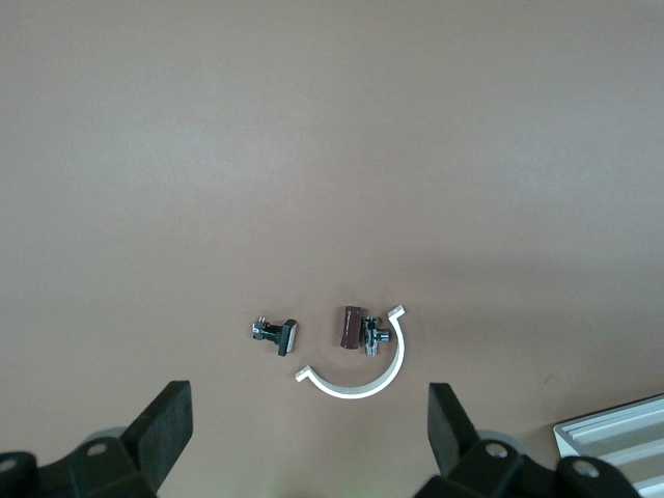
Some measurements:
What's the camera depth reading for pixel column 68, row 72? 22.8 in
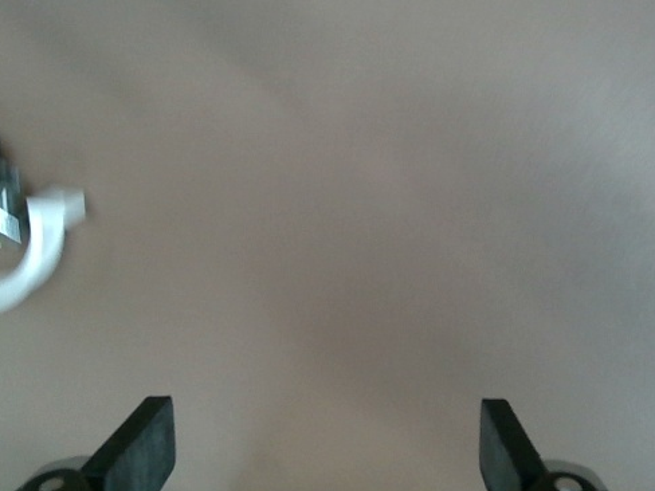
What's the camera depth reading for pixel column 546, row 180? 12.4 in
